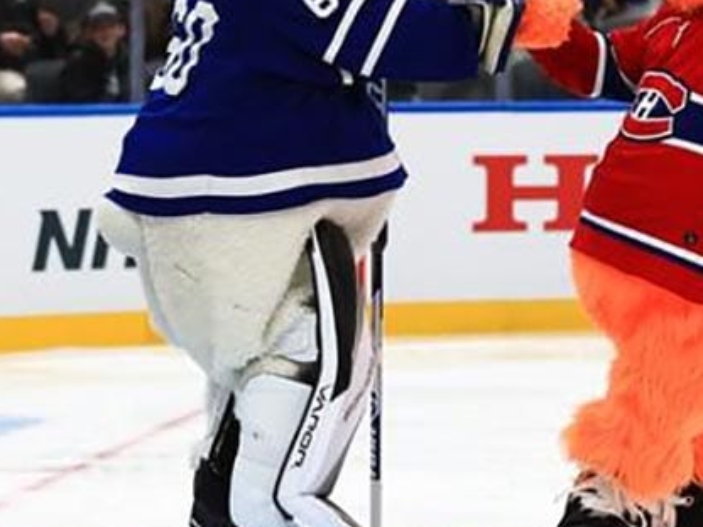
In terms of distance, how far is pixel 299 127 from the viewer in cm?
916

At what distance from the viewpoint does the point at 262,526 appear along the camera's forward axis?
926 cm

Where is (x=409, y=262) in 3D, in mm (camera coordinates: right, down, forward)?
(184, -3, 17947)

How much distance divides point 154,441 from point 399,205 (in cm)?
473

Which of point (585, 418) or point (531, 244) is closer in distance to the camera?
point (585, 418)

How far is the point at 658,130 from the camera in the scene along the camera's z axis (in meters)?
9.11

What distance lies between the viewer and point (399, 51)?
29.2 feet

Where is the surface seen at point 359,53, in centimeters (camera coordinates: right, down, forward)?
(1, -33, 898)

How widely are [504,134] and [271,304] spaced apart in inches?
350

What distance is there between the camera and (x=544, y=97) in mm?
18594

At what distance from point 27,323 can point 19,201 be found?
0.37 m

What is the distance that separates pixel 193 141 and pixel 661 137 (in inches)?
29.8

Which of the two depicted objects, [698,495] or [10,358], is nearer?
[698,495]

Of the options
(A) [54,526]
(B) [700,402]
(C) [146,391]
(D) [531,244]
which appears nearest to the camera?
(B) [700,402]

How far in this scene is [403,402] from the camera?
580 inches

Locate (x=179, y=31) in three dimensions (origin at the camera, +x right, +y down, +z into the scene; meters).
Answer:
(-0.29, -0.39, 9.46)

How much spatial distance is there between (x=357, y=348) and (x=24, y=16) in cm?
891

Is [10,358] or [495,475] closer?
[495,475]

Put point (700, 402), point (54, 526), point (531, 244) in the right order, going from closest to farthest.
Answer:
point (700, 402) → point (54, 526) → point (531, 244)

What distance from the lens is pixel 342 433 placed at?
9277 millimetres

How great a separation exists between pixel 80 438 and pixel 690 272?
451 centimetres

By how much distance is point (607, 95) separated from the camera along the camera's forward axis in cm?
978

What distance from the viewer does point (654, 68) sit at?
925 cm
